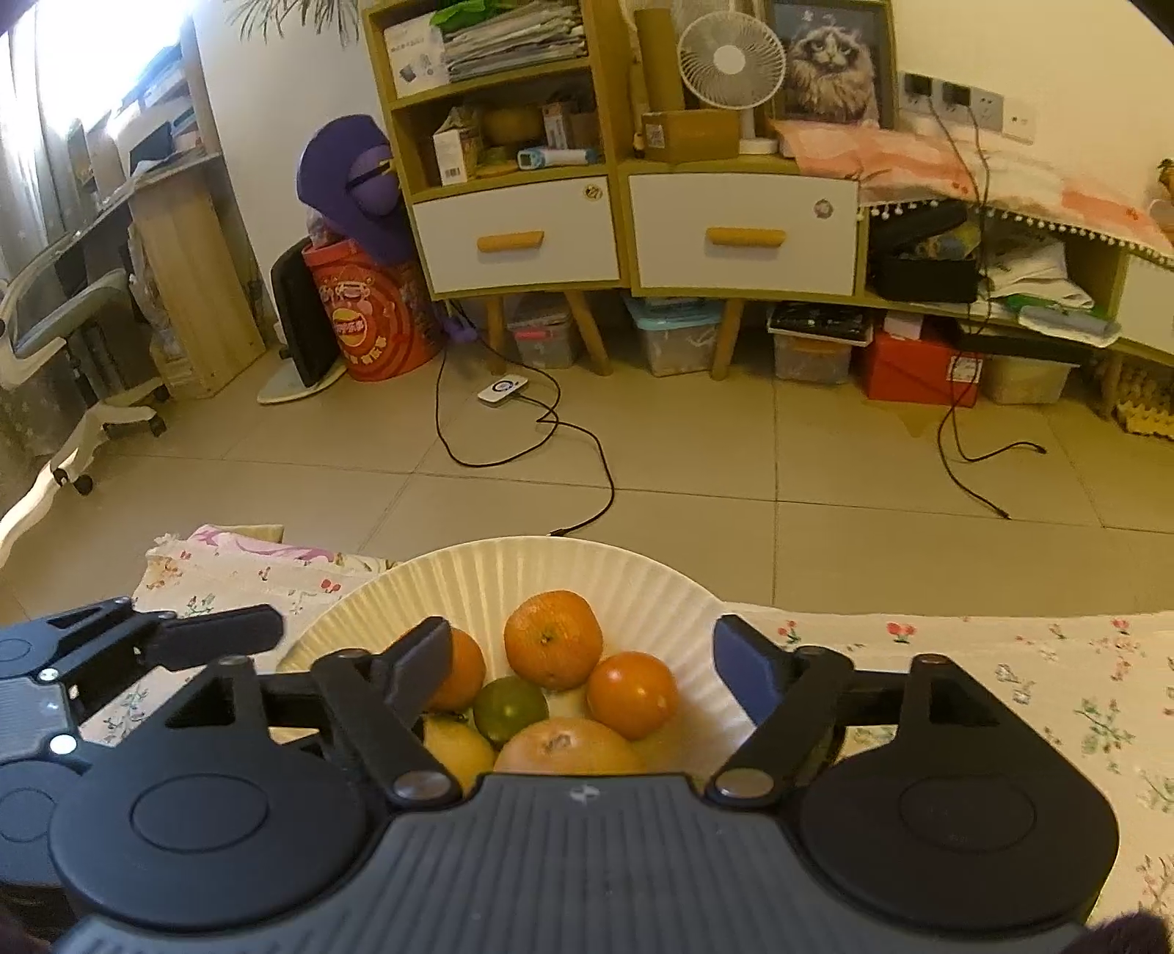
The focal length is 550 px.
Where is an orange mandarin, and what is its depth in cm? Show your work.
Position in the image: (551, 641)
Opposite edges: (541, 593), (566, 691)
Size in pixels = √((566 - 541)² + (691 - 593)²) = 101 px
True size ≈ 3.9 cm
Distance from the camera = focal length · true size / size in pixels = 550 · 3.9 / 101 = 21.2 cm
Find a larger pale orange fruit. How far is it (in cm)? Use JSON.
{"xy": [565, 748], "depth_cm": 16.2}
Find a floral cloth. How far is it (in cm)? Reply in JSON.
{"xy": [1028, 682], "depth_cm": 17.7}
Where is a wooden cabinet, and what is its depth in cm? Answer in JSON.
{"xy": [624, 227], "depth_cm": 80.8}
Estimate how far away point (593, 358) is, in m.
1.035
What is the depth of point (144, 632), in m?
0.130
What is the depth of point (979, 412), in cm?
81.1
